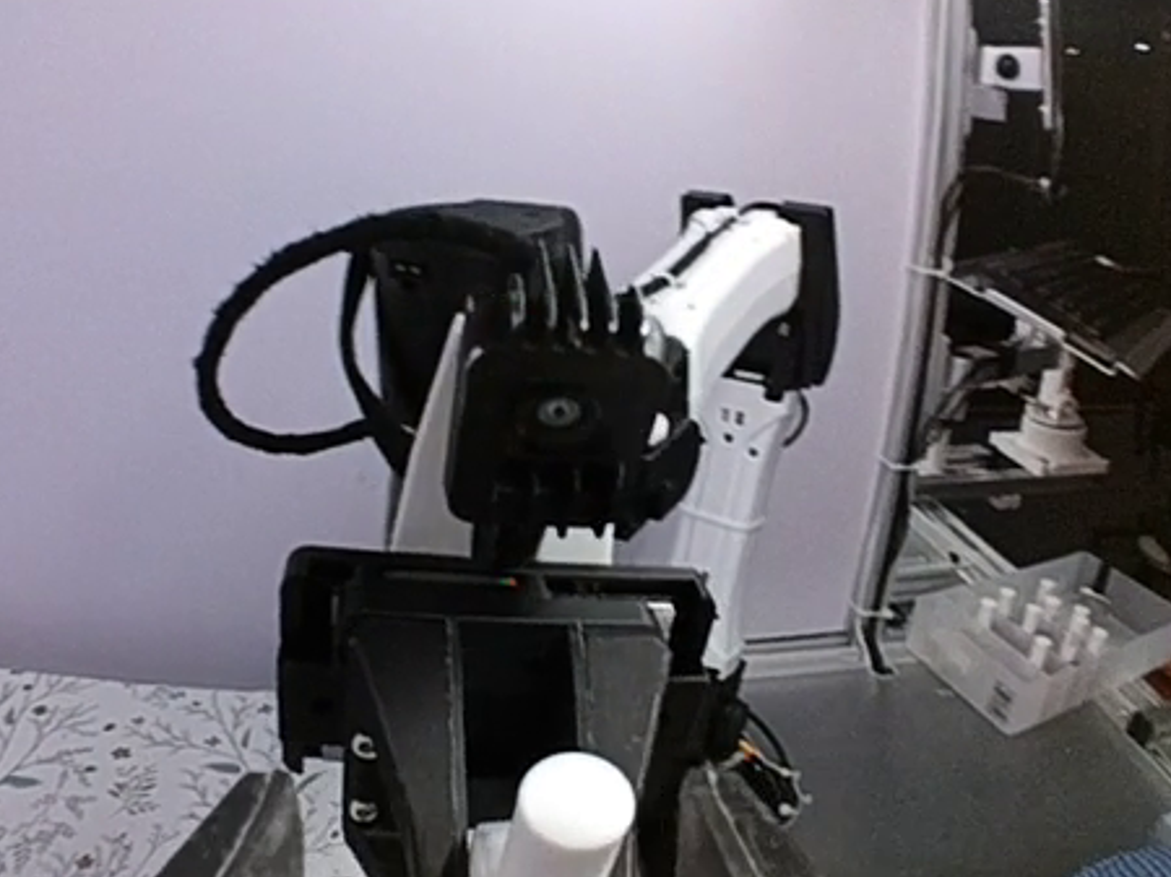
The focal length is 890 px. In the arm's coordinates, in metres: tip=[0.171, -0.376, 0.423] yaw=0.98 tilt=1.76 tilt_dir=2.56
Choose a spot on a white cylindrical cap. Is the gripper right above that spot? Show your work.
White cylindrical cap: at (573, 818)
Going straight down, the gripper lands: below the picture
Error right in the picture ~ 0.011 m
Error up in the picture ~ 0.009 m
Picture right, in the arm's axes = (cos(yaw), sin(yaw)) = (cos(0.98), sin(0.98)) = (0.557, 0.830)
Picture up, in the arm's axes = (-sin(yaw), cos(yaw)) = (-0.830, 0.557)
Move = error right * picture right + error up * picture up = 0.011 * (0.557, 0.830) + 0.009 * (-0.830, 0.557) = (-0.001, 0.014) m
Target = tip + move = (0.171, -0.376) + (-0.001, 0.014) = (0.170, -0.362) m
Length of the move = sqrt((-0.001)**2 + 0.014**2) = 0.014 m
Lined up (within 0.02 m)? 0.014 < 0.02, so yes
